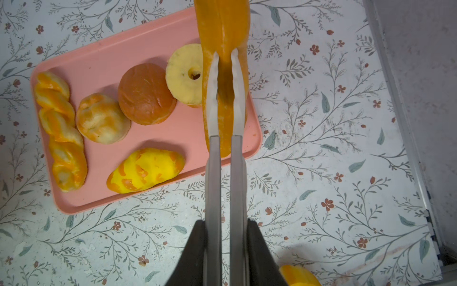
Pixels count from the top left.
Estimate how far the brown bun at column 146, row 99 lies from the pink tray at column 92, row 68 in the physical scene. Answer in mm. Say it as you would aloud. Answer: One hundred fifty-seven millimetres.
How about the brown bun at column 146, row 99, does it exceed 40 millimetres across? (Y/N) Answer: Y.
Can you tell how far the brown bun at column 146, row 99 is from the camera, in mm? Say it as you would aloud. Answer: Two hundred forty-five millimetres.
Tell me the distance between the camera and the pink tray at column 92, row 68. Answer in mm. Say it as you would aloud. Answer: Three hundred millimetres.
